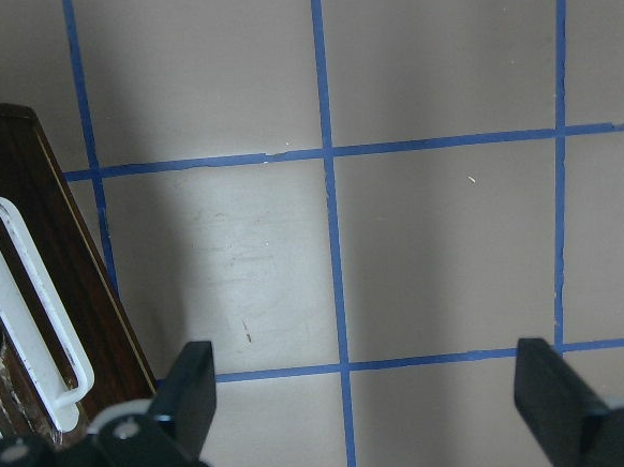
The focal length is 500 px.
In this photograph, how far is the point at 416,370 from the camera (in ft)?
1.825

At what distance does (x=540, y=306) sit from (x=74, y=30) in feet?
1.826

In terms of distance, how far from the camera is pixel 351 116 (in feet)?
1.652

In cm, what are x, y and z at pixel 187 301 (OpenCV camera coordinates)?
(-13.3, 7.3, 54.3)

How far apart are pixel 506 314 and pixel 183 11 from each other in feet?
1.498

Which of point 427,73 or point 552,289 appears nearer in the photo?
point 427,73

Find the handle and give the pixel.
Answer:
(35,295)

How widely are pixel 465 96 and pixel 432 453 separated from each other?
1.311 ft

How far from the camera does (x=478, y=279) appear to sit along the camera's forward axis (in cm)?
53.6

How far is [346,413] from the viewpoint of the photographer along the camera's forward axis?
567 millimetres

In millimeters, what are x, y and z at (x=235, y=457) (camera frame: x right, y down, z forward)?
(-87, 257, 579)

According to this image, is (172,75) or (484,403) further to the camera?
(484,403)

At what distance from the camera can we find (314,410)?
0.567 m

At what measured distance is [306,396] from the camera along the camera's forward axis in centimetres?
56.3

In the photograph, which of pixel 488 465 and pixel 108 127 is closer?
pixel 108 127

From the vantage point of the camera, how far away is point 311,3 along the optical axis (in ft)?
1.586

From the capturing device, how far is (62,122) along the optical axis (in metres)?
0.507

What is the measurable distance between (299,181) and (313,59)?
12.1cm
